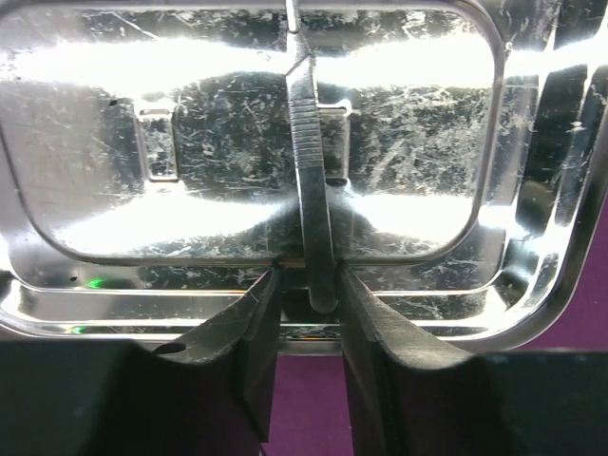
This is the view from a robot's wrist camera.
the surface at [206, 242] / the surface at [585, 336] distance: 17cm
camera depth of the surface at [160, 118]: 13cm
farther object (the surface at [97, 129] | the surface at [207, 267]): The surface at [207, 267]
estimated depth of the surface at [585, 336]: 16cm
